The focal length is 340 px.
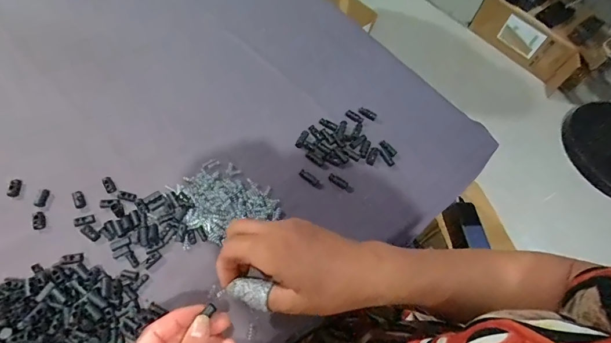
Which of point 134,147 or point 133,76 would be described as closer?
point 134,147

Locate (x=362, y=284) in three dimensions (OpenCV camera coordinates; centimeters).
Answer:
(4.5, 8.8, 26.9)

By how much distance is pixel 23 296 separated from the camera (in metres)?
0.306

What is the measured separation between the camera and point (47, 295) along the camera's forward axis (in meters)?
0.309

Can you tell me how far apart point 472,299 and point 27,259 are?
419 millimetres

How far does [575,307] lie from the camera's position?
27.1 cm

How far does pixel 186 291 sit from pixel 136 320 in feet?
0.158

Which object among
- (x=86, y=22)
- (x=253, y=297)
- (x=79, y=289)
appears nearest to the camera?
(x=253, y=297)

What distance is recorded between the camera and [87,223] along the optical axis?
0.359 m

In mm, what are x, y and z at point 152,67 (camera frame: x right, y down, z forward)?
(-220, -149, 493)

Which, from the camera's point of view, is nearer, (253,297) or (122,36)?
(253,297)

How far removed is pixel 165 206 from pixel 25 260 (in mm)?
136

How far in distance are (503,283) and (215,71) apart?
45.4cm

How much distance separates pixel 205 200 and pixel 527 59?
1792 mm

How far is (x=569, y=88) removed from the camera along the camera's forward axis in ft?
5.052

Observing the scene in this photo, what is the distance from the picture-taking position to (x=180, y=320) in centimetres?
27.7

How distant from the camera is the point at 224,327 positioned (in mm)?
286

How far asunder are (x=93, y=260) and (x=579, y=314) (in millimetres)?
431

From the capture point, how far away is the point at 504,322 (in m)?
0.222

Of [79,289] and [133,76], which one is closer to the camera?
[79,289]

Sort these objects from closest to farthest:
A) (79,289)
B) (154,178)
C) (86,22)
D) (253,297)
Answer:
(253,297) < (79,289) < (154,178) < (86,22)

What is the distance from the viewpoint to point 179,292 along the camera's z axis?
0.336 m

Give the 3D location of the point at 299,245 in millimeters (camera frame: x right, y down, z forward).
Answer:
(-4, 58, 266)
